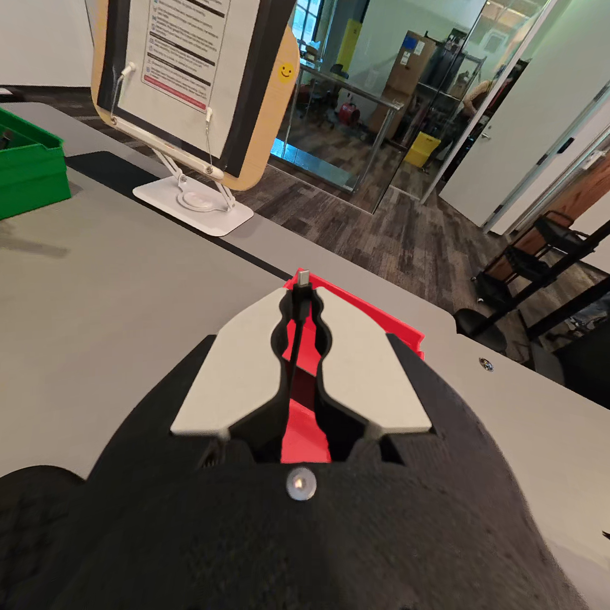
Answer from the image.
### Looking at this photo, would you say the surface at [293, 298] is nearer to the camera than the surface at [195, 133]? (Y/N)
Y.

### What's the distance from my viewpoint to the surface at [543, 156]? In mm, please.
That's 2986 mm.

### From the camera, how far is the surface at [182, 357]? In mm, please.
350 mm.

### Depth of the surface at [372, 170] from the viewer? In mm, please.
The surface at [372, 170] sits about 3936 mm away.

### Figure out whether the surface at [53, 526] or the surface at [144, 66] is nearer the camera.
The surface at [53, 526] is closer to the camera.

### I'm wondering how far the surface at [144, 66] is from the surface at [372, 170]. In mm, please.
Best guess: 4110 mm.

